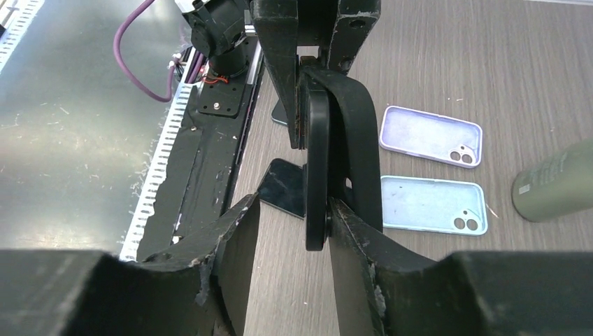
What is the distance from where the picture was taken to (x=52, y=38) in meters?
0.568

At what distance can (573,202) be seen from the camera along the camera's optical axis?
345 millimetres

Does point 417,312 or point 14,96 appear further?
point 14,96

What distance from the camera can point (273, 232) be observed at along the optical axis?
16.92 inches

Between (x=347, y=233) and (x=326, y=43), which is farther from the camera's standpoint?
(x=326, y=43)

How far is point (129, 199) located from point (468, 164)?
509 mm

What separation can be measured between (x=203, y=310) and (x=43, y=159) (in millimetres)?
570

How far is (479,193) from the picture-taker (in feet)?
1.430

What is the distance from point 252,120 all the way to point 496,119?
393 mm

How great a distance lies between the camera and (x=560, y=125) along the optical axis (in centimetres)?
47.4

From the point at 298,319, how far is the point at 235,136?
283 millimetres

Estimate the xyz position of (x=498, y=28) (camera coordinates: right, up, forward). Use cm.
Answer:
(36.8, 25.7, 54.8)

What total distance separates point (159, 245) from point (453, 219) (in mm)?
417

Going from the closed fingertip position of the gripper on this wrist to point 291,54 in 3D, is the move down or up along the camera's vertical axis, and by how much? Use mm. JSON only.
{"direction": "up", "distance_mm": 82}

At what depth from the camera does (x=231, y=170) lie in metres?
0.465

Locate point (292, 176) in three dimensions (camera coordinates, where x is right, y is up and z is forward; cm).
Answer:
(-0.8, -1.2, 45.0)

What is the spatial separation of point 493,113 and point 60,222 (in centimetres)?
68.9

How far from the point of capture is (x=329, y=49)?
0.169 metres

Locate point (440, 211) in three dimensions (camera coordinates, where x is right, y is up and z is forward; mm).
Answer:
(203, -61, 429)

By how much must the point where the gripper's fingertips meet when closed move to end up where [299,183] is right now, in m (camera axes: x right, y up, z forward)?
(0.005, -0.005, 0.296)

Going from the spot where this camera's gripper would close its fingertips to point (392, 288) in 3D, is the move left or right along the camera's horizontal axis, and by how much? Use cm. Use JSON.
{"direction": "right", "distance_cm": 1.8}

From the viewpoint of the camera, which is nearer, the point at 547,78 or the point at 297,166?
the point at 297,166

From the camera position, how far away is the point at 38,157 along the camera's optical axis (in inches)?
18.89

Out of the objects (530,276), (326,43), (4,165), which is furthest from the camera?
(4,165)

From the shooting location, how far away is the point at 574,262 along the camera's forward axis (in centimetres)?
3.4

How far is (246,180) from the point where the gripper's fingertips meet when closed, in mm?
318

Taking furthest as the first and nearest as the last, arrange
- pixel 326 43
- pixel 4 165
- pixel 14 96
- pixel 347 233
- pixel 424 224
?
pixel 14 96 > pixel 4 165 > pixel 424 224 > pixel 326 43 > pixel 347 233
